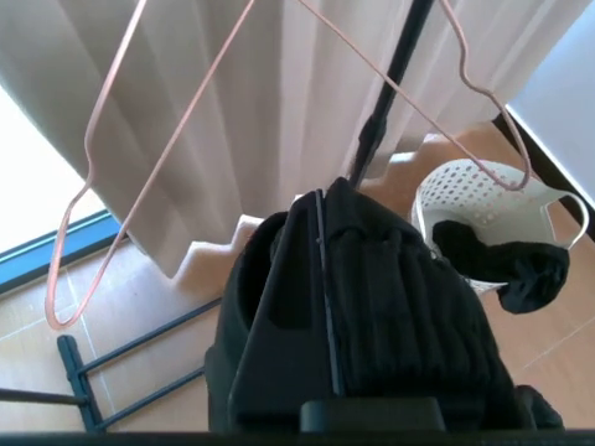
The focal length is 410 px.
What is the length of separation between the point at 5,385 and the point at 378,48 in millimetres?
1303

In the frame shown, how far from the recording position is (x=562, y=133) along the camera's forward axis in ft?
4.556

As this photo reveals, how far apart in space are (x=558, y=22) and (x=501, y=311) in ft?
2.896

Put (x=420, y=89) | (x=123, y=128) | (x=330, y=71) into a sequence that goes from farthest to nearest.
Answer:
(x=420, y=89) → (x=330, y=71) → (x=123, y=128)

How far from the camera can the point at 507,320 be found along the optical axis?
131.6 centimetres

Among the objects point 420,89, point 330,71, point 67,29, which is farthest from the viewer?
point 420,89

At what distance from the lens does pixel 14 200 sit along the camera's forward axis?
1.028 meters

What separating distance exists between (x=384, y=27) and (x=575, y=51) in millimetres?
828

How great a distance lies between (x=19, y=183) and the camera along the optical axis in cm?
98.9

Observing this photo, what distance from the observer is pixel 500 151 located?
1.575 m

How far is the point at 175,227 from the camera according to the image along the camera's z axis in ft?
3.623

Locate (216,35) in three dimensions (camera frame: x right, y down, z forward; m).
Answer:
(-0.132, -0.306, 0.658)

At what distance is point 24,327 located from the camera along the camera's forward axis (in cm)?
118.0

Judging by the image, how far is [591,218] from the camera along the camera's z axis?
142.8 centimetres

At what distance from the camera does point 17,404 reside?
111.0cm

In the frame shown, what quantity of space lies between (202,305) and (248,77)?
0.749 m

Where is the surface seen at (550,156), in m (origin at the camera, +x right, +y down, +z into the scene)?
(0.925, -0.243, 1.466)

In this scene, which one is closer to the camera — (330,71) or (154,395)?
(330,71)

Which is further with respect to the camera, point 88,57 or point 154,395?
point 154,395

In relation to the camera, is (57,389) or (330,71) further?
(57,389)

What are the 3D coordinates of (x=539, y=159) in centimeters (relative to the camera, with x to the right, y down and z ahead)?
(91.0, -24.1, 150.9)

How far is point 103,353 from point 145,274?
254mm

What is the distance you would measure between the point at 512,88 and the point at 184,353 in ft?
4.574
